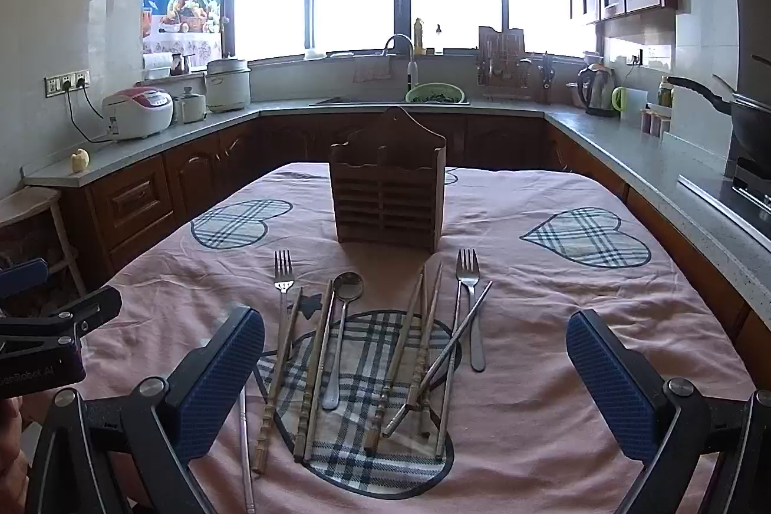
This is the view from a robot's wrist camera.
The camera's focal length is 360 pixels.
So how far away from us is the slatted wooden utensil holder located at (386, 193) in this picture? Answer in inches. Around 16.9 inches
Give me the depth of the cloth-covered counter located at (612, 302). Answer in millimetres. Around 319 millimetres
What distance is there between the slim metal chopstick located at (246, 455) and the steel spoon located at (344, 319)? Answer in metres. Around 0.160 metres
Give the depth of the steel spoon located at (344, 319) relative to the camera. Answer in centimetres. Around 31.9 centimetres
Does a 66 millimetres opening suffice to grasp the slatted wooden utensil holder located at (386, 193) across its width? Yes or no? No
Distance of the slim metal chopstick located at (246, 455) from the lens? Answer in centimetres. Around 17.6 centimetres
